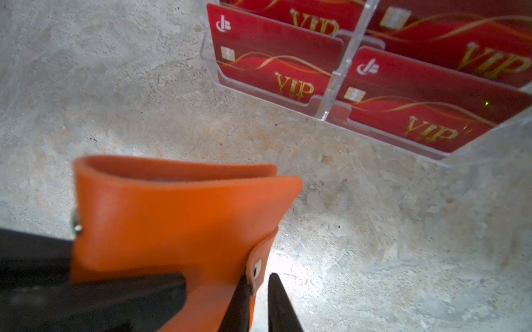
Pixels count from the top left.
Q: If a line-scan sensor read this frame column by column starting from the left edge, which would it capture first, the red gold-lettered plastic VIP card located at (278, 57) or the red credit card located at (429, 104)?
A: the red gold-lettered plastic VIP card
Q: Someone faces the lens and wants the red credit card located at (429, 104). Starting from the red gold-lettered plastic VIP card located at (278, 57), which way should they reach, their left or right?
A: left
